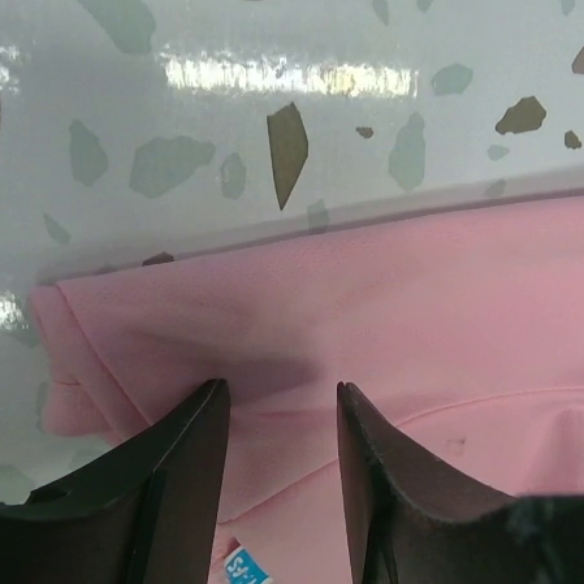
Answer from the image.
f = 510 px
the pink cloth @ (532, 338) L-R distance from jaws: right: 9.0 centimeters
the pink cloth ahead of fingertips along the approach axis: 3.3 centimeters
